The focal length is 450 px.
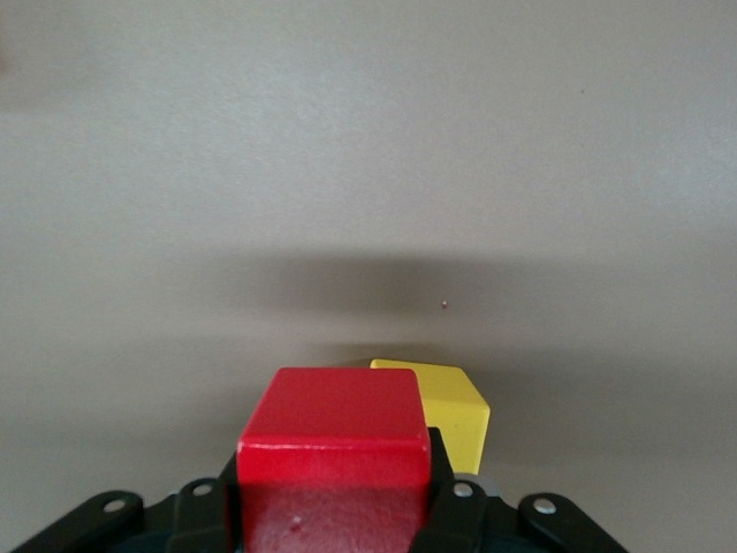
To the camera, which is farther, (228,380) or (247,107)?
(228,380)

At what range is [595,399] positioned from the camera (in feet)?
0.821

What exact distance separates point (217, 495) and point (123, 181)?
0.529ft

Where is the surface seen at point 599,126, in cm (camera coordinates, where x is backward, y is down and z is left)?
(-21.8, -7.7, -11.2)

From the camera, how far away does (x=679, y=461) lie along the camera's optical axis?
0.263 m

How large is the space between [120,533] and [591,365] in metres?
0.230

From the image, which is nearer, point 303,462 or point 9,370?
point 303,462

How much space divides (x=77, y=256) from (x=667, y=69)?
300 millimetres

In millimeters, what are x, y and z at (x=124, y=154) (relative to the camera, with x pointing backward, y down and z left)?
(-207, -59, 116)

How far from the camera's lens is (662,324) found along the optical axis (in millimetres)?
243

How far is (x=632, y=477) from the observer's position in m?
0.263

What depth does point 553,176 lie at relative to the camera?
222mm

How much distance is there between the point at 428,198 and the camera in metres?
0.221

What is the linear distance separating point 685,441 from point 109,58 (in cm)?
36.5

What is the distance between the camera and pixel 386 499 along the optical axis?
0.119 meters

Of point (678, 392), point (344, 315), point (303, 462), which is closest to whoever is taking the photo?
point (303, 462)

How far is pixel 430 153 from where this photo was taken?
0.709 feet

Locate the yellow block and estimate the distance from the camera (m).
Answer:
(443,408), 0.183 m

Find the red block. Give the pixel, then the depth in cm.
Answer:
[335,451], 11.7 cm
